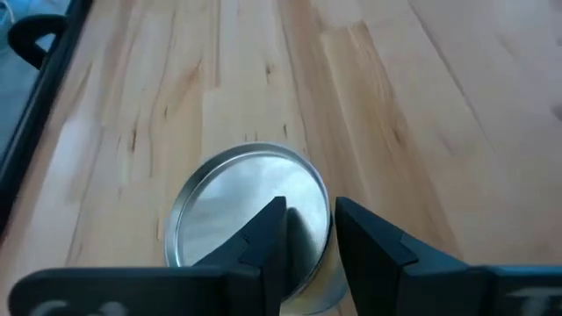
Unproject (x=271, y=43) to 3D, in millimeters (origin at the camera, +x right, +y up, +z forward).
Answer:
(-13, 125, 302)

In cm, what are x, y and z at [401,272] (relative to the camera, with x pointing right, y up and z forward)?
(2.4, -2.3, 5.8)

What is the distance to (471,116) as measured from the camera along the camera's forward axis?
205 millimetres

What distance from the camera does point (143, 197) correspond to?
0.848 feet

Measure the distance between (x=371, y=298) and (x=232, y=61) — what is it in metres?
0.285

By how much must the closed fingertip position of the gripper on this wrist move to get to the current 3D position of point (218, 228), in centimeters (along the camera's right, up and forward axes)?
(-4.0, -1.2, 2.1)

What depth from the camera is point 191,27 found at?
360 mm

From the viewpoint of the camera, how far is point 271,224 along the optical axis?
0.081 meters

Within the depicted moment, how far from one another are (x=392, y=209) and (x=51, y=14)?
21.16 inches

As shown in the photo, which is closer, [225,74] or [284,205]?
[284,205]

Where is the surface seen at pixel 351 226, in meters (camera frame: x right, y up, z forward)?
(0.020, -0.020, 0.086)

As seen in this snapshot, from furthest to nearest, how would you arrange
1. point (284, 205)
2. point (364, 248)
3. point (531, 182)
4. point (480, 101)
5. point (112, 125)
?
point (112, 125), point (480, 101), point (531, 182), point (284, 205), point (364, 248)

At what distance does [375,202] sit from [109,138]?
28.3 centimetres

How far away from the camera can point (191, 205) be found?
5.47 inches

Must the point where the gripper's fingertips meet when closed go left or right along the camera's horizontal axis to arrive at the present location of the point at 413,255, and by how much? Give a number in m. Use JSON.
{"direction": "right", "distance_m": 0.018}

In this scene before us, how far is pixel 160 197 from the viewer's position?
0.829 feet

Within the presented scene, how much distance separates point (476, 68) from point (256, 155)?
196 mm

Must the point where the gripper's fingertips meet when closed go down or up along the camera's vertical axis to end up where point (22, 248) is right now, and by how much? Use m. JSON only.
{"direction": "down", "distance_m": 0.066}

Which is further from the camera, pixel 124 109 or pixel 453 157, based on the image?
pixel 124 109

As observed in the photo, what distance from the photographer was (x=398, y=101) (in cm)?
22.7

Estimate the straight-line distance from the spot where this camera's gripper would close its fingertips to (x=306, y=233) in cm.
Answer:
1.3

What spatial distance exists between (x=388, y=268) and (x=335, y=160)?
0.522 ft

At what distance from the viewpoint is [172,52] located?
0.348 meters

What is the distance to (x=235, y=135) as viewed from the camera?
25.9 centimetres

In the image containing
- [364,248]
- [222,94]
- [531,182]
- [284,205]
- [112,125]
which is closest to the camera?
[364,248]

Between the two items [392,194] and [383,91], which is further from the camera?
[383,91]

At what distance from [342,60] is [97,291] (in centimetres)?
26.4
